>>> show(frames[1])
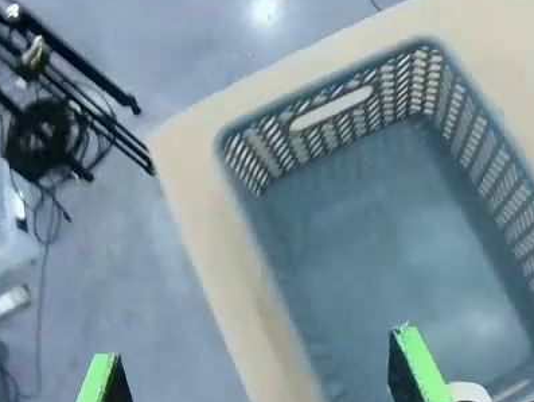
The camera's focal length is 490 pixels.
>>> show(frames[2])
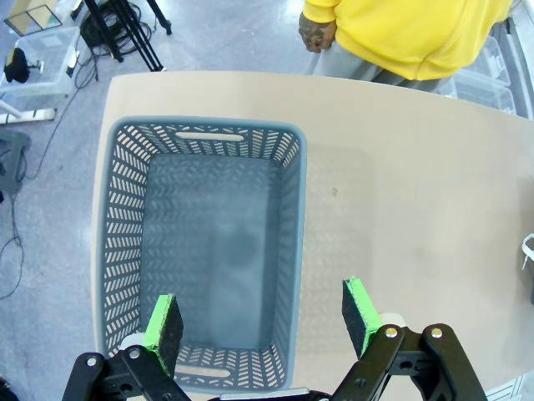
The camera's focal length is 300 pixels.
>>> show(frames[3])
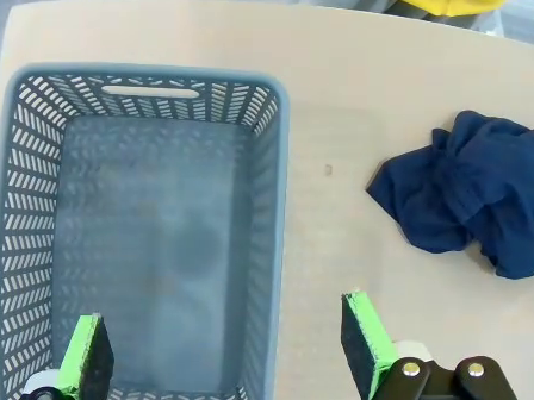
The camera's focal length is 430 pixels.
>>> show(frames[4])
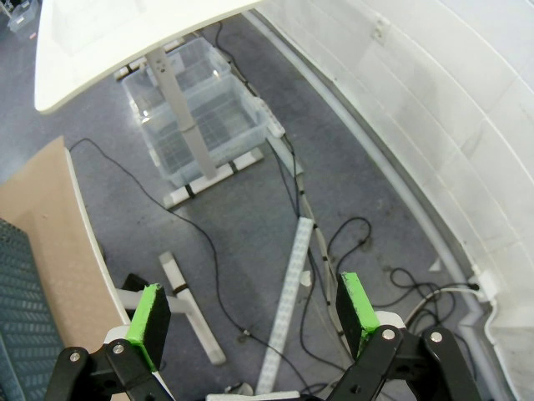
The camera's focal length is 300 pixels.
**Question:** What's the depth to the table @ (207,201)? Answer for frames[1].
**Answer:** around 0.5 m

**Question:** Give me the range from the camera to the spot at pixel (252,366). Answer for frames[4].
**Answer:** around 1.1 m

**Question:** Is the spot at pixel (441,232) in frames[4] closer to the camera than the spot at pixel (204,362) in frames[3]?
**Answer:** no

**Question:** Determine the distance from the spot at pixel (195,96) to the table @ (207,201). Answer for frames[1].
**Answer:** around 1.2 m

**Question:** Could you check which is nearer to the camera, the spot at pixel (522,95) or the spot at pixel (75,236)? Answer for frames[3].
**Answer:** the spot at pixel (75,236)

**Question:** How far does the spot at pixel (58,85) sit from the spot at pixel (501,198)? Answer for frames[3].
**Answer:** around 0.4 m

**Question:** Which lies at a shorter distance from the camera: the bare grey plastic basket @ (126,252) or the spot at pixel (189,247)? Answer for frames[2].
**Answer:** the bare grey plastic basket @ (126,252)

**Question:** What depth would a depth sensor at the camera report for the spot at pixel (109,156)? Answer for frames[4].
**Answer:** around 1.5 m

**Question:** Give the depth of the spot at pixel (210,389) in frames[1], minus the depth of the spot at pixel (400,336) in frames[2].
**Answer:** 1.2 m

